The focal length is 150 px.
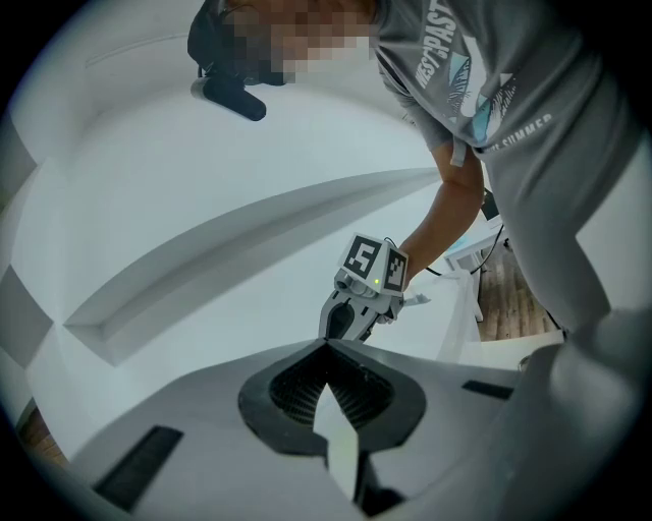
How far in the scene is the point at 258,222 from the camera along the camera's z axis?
489 mm

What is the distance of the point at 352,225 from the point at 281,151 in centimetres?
43.0

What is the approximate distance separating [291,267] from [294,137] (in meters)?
0.529

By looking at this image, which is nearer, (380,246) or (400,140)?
(380,246)

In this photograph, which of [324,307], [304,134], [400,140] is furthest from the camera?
[400,140]

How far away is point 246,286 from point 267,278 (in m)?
0.072

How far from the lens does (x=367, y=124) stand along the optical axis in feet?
3.104

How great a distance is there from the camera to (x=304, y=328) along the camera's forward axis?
471mm

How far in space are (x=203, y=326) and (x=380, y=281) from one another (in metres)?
0.485

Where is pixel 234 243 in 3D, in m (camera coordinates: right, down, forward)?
(-0.307, -0.061, 0.468)

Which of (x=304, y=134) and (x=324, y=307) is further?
(x=304, y=134)

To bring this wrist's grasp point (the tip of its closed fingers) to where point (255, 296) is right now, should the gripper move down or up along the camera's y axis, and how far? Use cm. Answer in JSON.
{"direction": "down", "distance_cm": 5.4}

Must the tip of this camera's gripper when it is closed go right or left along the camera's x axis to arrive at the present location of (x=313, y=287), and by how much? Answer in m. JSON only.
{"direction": "left", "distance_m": 0.055}

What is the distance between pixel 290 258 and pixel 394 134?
1.580 m

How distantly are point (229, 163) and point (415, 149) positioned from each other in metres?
1.762

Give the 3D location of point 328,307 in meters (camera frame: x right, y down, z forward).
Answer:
(0.003, 0.077, 0.250)

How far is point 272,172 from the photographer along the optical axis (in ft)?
1.392

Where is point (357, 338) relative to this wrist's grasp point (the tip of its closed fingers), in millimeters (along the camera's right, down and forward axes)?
(33, 50, 83)

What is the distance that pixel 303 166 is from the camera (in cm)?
48.6

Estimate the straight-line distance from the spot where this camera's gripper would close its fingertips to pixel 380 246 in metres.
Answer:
0.119

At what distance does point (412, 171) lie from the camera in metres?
1.031

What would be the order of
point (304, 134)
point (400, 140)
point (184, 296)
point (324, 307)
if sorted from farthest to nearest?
1. point (400, 140)
2. point (304, 134)
3. point (184, 296)
4. point (324, 307)

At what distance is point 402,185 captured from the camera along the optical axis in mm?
1074

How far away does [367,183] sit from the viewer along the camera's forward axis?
0.768 metres

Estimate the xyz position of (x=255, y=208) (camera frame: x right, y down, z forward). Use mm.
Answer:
(-205, -155, 405)

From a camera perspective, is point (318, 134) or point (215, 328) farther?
point (318, 134)

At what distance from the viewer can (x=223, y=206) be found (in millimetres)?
336
